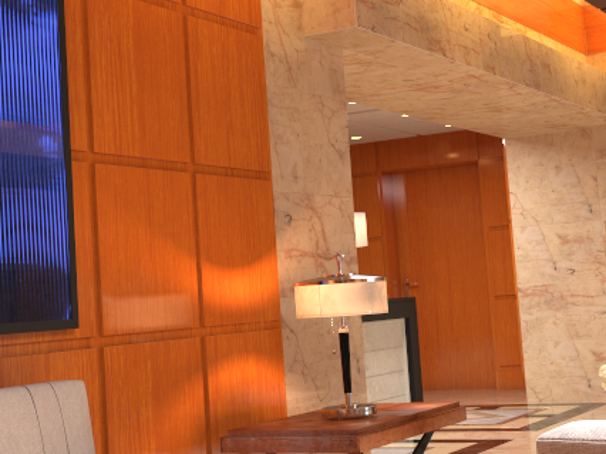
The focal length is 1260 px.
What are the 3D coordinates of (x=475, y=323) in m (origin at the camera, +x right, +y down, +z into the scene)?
(2.06, 1.15, 15.18)

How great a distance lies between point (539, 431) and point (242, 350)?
182 inches

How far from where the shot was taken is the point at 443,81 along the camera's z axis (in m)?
9.38

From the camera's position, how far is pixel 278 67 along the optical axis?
7.13 m

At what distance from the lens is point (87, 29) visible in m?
5.55

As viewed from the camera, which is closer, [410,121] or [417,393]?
[417,393]

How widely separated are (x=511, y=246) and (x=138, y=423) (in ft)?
31.2

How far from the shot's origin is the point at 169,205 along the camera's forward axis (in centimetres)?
599

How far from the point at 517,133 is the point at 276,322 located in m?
6.63

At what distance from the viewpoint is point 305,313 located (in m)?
6.06

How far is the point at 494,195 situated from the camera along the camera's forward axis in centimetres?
1470

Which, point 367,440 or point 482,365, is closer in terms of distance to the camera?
point 367,440

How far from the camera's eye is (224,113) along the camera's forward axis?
6492 mm

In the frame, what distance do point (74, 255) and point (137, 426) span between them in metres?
0.88

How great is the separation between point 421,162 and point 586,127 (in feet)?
9.18

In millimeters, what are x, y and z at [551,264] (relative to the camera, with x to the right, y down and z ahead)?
(2549, 375, 13013)

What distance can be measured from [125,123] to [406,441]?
530 cm

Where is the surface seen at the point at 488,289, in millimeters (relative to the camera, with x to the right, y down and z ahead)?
(2161, 723, 14763)

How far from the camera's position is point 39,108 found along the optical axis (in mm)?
5131

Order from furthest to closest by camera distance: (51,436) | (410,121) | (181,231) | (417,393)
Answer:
(410,121), (417,393), (181,231), (51,436)

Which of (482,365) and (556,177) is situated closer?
(556,177)

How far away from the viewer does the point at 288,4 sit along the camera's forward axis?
287 inches

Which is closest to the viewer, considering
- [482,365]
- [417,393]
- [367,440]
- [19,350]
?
[19,350]
